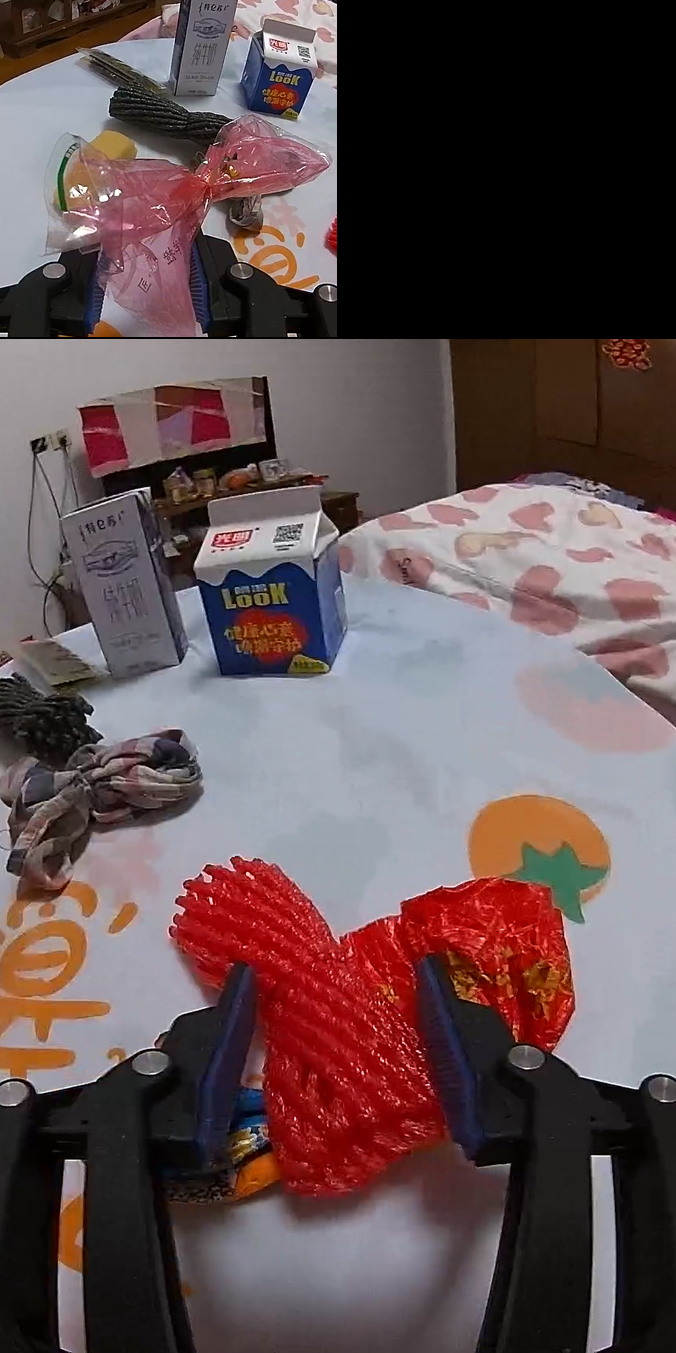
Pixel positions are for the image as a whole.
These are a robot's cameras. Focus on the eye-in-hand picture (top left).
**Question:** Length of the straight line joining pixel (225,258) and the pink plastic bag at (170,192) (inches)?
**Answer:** 1.2 in

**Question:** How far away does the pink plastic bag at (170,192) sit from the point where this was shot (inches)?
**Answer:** 4.0 in

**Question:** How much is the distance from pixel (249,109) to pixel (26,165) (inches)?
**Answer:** 10.2 in

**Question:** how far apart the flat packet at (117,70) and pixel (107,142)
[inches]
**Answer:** 5.3 in

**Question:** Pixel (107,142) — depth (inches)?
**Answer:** 9.4 in

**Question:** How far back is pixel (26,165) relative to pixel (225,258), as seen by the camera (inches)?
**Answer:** 5.8 in

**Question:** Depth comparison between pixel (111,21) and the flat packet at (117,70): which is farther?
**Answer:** pixel (111,21)

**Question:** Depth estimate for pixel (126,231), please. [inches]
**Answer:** 3.6 in

